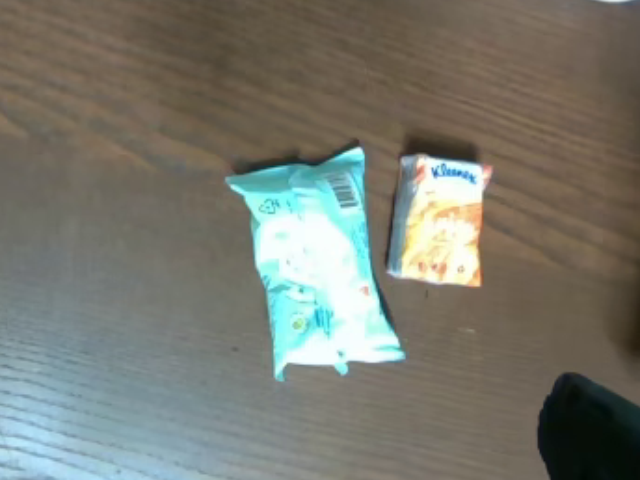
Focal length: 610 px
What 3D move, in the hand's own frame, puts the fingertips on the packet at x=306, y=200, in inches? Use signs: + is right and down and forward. [1.2, 3.1, 9.0]
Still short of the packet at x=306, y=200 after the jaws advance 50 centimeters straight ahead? no
